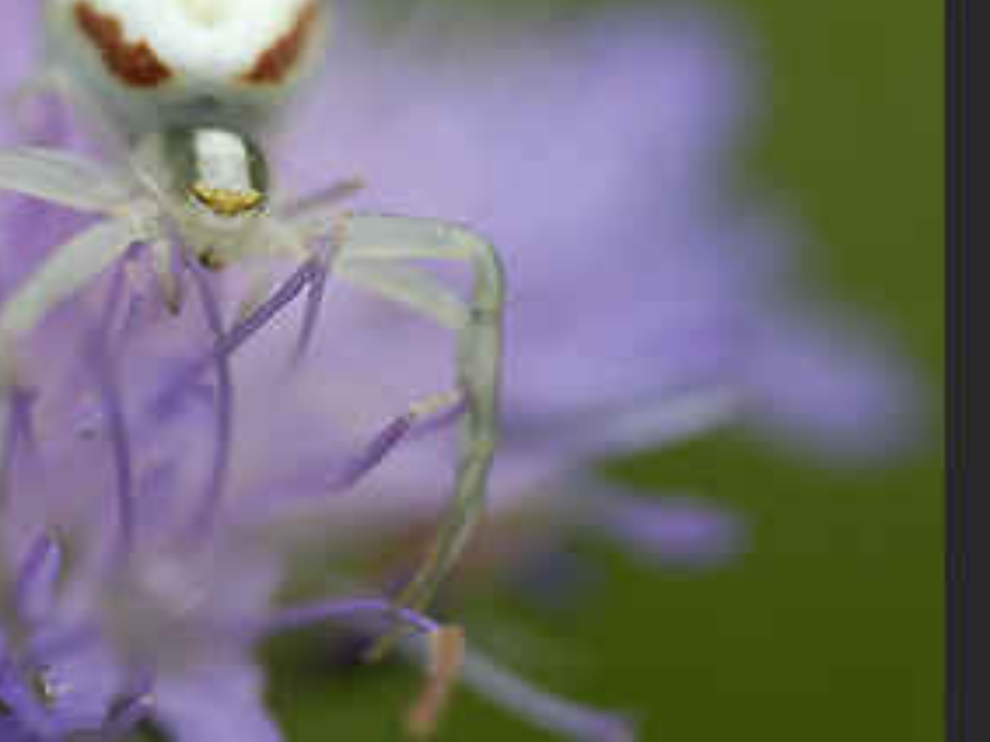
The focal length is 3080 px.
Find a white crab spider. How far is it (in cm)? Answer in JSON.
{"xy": [187, 169], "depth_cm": 6.6}
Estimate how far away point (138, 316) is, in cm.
6.7
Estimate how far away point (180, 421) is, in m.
0.068
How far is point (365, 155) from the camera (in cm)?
8.4
